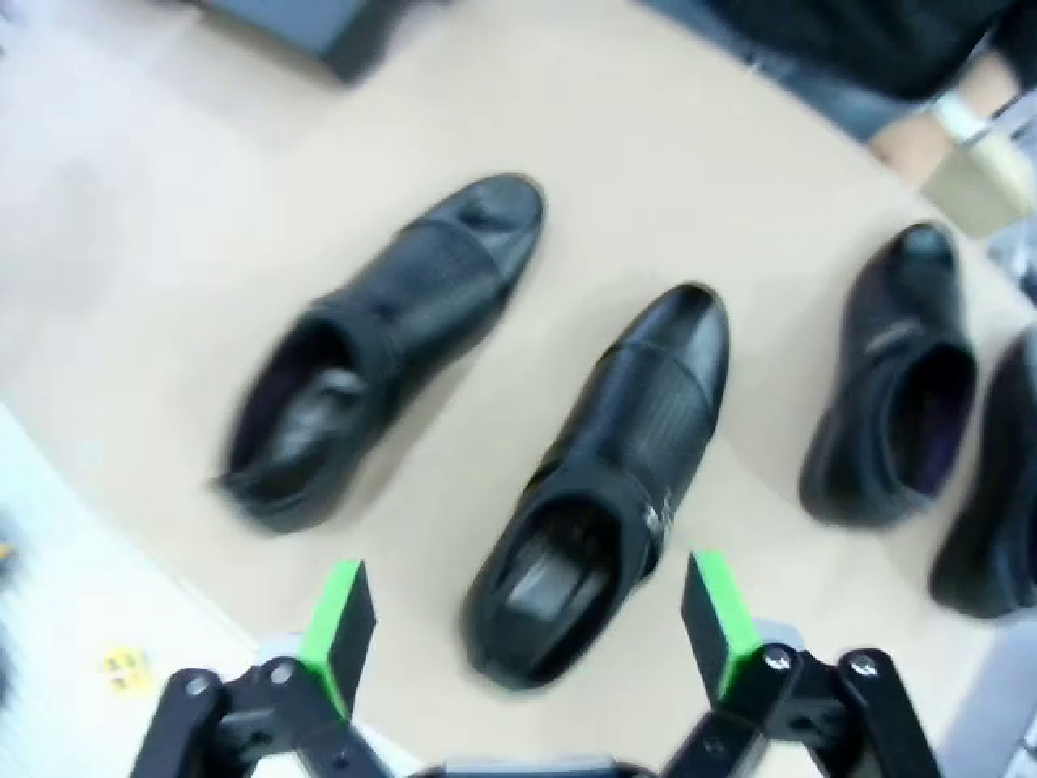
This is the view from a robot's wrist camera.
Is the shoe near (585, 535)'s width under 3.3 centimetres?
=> no
